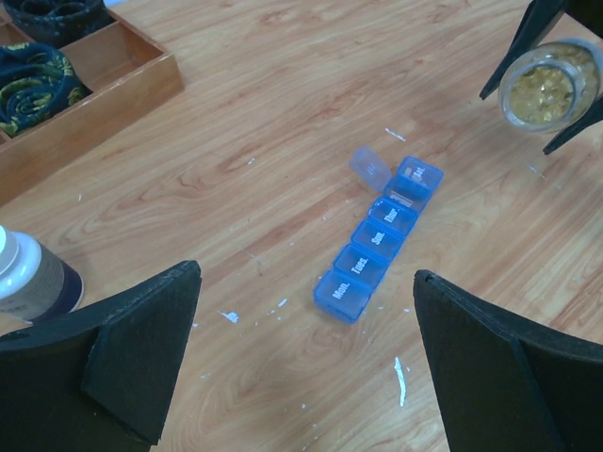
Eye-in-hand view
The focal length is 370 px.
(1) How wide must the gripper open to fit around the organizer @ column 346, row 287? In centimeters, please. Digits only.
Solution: 3.9
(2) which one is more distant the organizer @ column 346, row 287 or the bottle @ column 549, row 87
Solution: organizer
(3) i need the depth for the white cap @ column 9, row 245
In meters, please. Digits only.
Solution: 0.228
